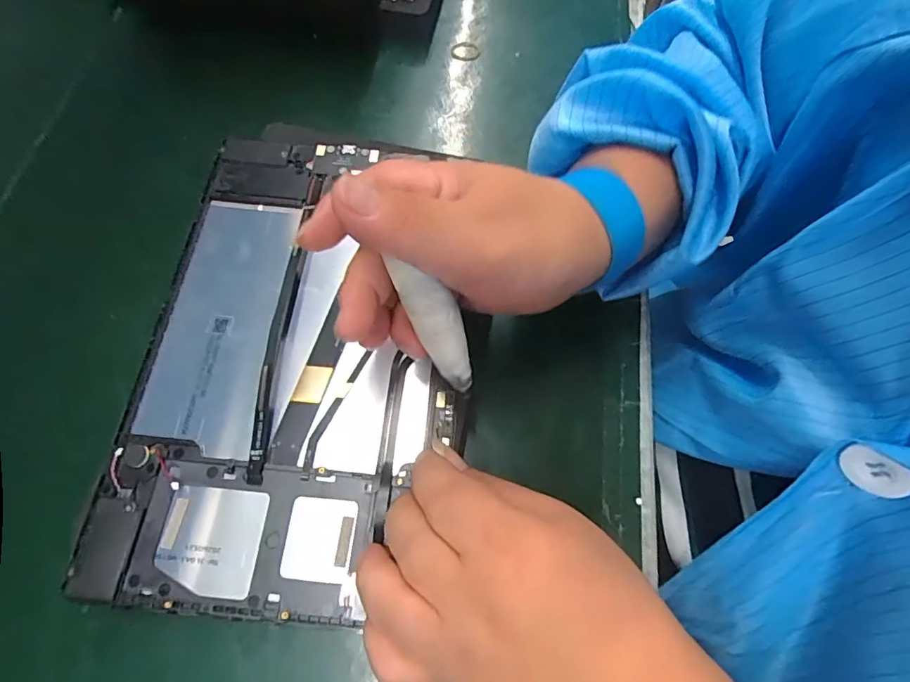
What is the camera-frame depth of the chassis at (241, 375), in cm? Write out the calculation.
Opposite edges: (398, 145), (225, 617)
Real size across the view ≈ 24.6 cm
Size in pixels = sqrt((398 - 225)^2 + (617 - 145)^2) = 503 px
Focal length ≈ 490 px
Distance = focal length * real size / size in pixels = 490 * 24.6 / 503 = 24.0 cm
